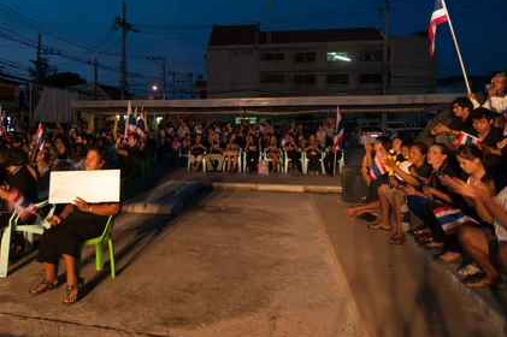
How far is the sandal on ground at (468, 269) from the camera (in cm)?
373.5
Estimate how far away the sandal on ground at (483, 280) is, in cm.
340.8
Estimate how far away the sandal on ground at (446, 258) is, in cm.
412.9
